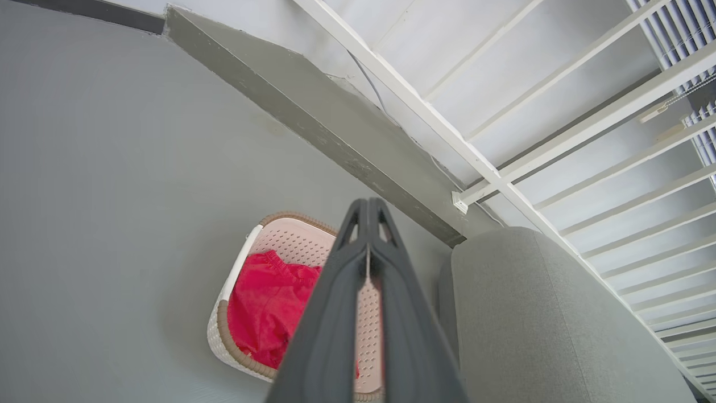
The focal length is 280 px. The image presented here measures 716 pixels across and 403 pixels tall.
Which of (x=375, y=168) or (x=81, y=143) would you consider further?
(x=375, y=168)

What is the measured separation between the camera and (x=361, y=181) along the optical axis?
32.29 inches

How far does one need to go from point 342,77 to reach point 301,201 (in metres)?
0.534

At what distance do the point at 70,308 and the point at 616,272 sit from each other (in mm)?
1658

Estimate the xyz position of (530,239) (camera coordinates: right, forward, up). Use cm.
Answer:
(39.0, 62.1, -8.5)

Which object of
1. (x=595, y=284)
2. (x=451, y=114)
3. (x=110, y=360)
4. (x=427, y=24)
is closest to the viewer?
(x=110, y=360)

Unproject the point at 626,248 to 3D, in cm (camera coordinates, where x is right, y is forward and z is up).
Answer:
(105.2, 104.1, -18.5)

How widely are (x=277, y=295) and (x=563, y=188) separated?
3.588ft

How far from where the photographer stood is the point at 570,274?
569 millimetres

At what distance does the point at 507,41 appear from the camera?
0.828 meters

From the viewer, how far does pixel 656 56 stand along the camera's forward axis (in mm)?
619

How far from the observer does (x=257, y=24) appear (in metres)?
0.687

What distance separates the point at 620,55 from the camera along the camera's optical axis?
0.764 meters

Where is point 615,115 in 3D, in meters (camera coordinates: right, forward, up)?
(0.685, 0.700, 0.229)

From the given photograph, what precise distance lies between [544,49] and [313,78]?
724mm

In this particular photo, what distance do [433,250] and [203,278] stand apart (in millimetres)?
663

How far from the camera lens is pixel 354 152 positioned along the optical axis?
758 mm

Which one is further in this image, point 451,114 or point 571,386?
point 451,114

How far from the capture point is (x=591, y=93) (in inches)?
33.65

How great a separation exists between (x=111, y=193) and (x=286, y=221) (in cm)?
26.8

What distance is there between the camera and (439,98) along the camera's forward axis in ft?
3.242

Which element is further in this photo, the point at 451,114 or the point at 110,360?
the point at 451,114

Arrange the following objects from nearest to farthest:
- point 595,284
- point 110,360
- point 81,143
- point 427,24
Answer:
point 110,360 → point 81,143 → point 595,284 → point 427,24
